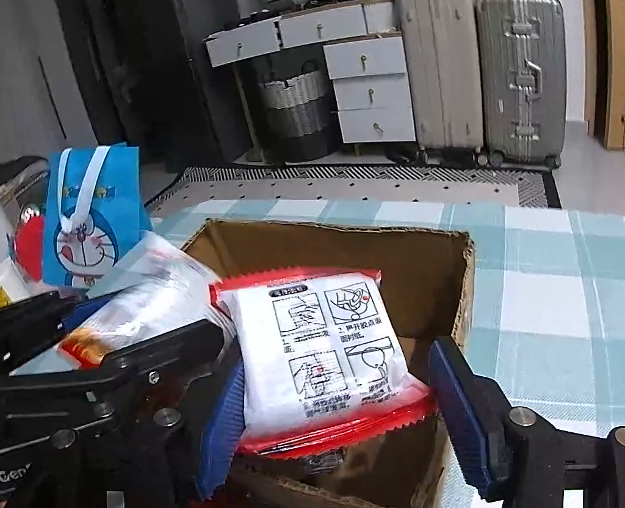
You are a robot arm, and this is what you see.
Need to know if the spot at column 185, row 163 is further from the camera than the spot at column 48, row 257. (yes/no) yes
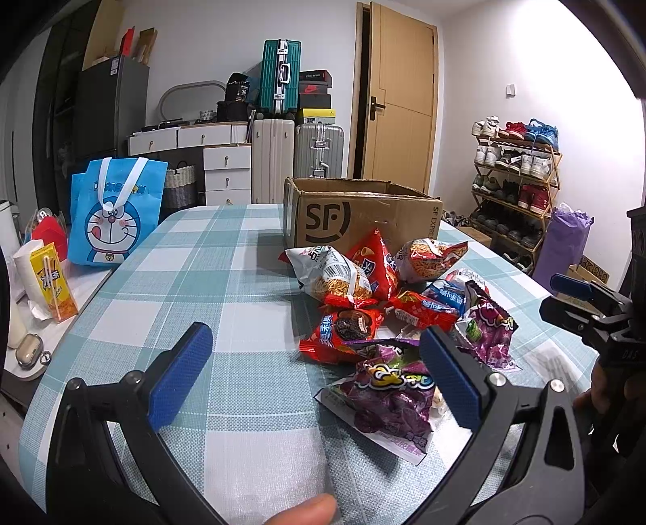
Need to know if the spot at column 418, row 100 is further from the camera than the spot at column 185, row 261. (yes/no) yes
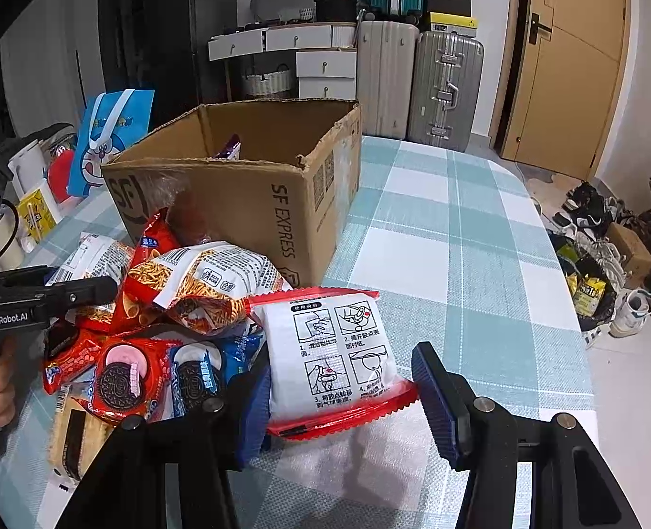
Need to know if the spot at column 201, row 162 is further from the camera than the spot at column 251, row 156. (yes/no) no
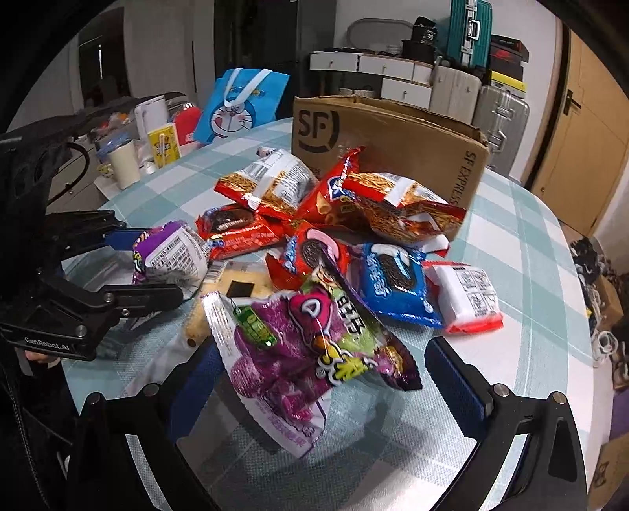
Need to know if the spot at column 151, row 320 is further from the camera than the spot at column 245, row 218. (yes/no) no
